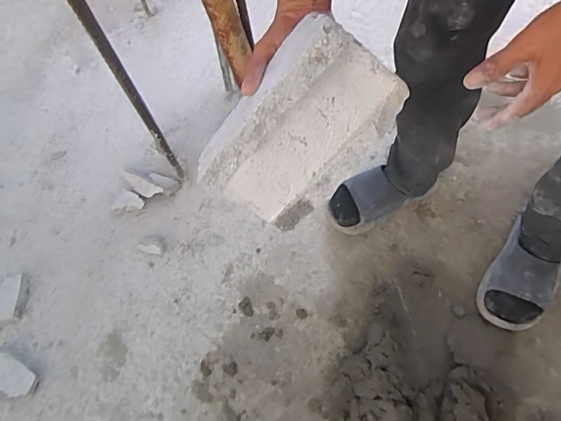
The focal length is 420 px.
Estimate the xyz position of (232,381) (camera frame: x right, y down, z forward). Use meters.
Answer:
(-0.084, 0.300, 0.732)

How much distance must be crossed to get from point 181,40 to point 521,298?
3.167 feet

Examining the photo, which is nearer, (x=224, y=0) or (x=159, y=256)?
(x=224, y=0)

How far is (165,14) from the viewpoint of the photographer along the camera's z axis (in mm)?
1130

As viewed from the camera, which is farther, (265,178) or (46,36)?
(46,36)

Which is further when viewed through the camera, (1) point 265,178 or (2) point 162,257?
(2) point 162,257

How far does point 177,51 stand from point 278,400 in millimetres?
855

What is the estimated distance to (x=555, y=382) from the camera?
701 mm

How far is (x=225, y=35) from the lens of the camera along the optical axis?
0.69m

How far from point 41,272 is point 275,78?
69.6 cm

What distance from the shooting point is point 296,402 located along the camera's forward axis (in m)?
0.71

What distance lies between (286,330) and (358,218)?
9.93 inches

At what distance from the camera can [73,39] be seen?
1091 millimetres

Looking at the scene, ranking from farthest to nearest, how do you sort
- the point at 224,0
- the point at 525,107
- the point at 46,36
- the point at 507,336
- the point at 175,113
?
the point at 46,36 → the point at 175,113 → the point at 507,336 → the point at 224,0 → the point at 525,107

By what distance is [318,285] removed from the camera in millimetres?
797

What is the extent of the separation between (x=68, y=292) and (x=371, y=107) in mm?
692

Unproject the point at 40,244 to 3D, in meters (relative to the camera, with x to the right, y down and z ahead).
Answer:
(-0.494, 0.071, 0.855)

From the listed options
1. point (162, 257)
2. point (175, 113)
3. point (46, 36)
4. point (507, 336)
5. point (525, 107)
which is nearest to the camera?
point (525, 107)

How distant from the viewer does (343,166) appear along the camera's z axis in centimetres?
42.6

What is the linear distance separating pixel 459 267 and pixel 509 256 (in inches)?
3.46

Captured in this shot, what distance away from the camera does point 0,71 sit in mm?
1077

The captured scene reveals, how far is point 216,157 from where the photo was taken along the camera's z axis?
41.1cm

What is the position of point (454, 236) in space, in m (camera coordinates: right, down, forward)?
(0.343, 0.051, 0.827)
